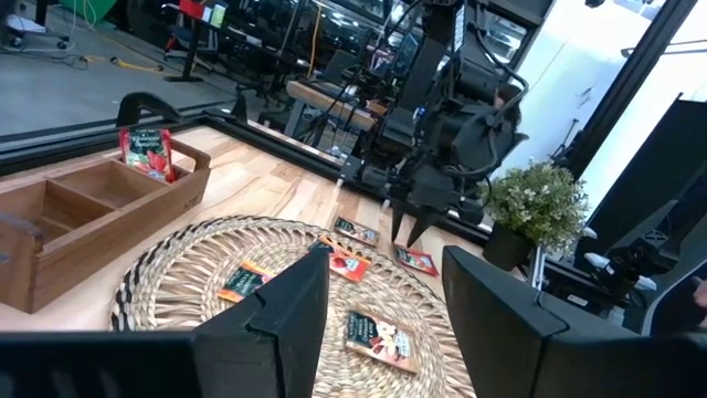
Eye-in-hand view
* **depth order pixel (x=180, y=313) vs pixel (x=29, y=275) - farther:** Pixel (x=180, y=313)
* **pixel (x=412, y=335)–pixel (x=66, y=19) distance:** 4.682 m
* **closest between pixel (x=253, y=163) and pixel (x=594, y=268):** Pixel (x=253, y=163)
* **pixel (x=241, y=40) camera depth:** 3.624 m
